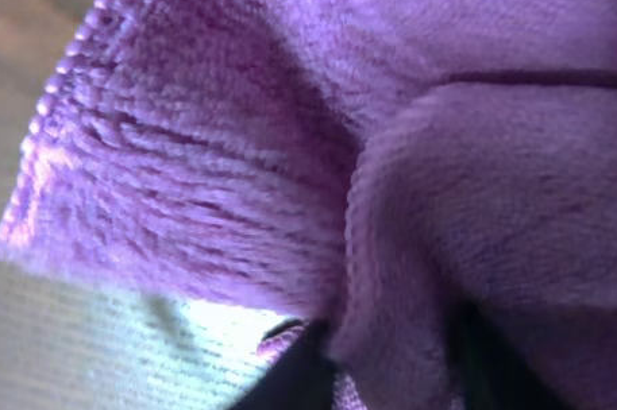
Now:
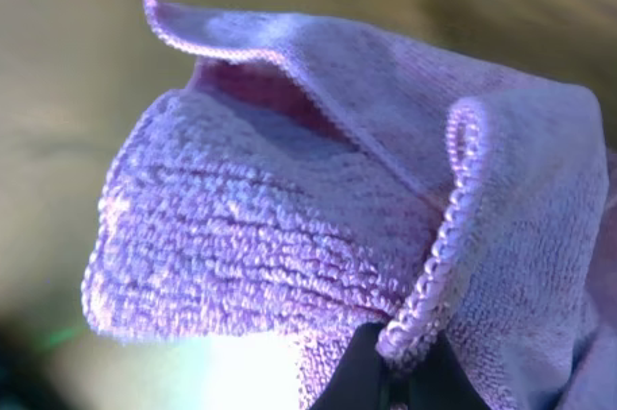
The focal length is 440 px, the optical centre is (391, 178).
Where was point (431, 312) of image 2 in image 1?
moved
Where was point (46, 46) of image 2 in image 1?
out of view
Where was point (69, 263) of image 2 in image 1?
out of view
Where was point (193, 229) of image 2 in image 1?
moved
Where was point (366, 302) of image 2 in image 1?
moved
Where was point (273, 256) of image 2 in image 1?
moved
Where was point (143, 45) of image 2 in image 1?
out of view
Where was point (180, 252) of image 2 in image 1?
moved
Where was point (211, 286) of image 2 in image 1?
moved
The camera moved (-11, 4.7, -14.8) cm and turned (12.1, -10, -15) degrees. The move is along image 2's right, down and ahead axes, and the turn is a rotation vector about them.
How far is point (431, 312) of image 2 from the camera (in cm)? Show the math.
Match in image 1: it moved, so can't triangulate
Depth ≈ 7.8 cm
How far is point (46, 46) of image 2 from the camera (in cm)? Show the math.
Match in image 1: out of view, so can't triangulate
Depth ≈ 35.5 cm
